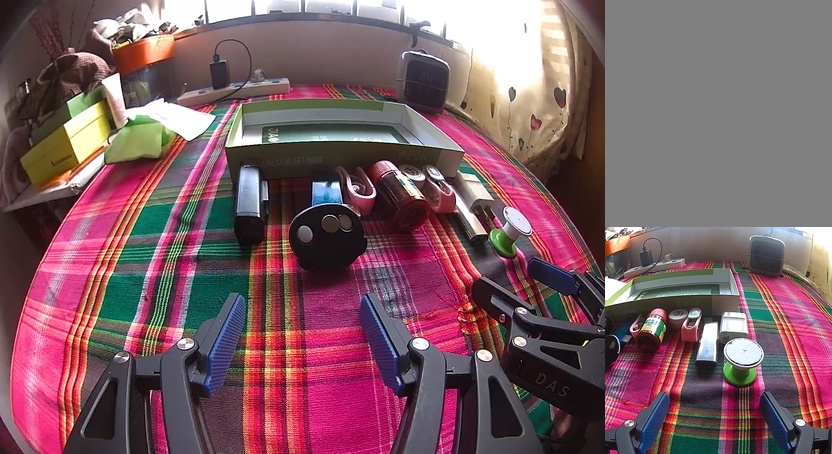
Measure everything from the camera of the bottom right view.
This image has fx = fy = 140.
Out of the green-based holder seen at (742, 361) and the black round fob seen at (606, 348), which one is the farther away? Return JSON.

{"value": "black round fob"}

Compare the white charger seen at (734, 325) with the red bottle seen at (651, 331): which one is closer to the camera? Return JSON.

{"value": "red bottle"}

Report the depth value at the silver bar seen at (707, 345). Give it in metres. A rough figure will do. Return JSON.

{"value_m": 0.15}

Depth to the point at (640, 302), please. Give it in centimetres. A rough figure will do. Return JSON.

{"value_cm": 19}

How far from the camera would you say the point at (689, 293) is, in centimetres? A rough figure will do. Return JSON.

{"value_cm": 27}

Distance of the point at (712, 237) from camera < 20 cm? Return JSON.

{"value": false}

